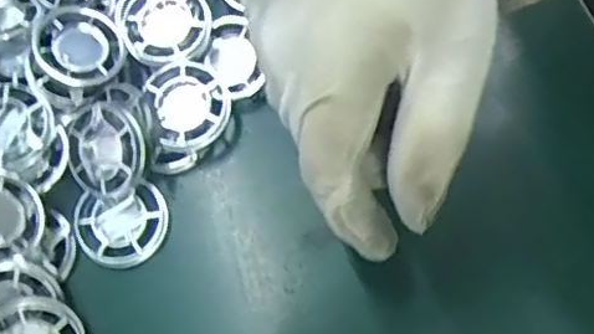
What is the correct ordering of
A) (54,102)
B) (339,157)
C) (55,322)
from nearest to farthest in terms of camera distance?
1. (339,157)
2. (55,322)
3. (54,102)

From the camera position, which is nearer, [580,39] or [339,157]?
[339,157]

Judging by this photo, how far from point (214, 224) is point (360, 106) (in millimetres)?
112

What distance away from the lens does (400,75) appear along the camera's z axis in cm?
24.3

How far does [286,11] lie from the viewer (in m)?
0.246

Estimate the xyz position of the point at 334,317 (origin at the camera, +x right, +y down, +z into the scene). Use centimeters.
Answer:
(1.6, 6.5, 31.9)

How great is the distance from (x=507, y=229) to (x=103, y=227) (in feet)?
0.574

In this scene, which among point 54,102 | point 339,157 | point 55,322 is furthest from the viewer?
point 54,102

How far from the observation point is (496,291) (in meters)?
0.312

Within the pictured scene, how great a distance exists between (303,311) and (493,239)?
0.088 m

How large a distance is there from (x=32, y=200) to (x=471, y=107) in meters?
0.182

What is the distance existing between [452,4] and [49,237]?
0.192m

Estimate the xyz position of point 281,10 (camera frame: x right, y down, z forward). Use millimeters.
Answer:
(-5, -53, 248)

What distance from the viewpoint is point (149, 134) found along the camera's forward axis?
310 millimetres

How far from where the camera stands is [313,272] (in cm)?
31.7

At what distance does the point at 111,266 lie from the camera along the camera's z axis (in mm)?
311

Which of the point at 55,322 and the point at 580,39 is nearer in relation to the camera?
the point at 55,322

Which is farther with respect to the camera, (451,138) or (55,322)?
(55,322)

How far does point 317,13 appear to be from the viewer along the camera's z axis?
234 mm

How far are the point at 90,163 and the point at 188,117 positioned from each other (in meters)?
0.045

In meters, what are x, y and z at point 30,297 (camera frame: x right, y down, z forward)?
(-0.105, 0.051, 0.290)

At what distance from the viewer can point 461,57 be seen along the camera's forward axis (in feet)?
0.786

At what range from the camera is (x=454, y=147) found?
0.805 feet
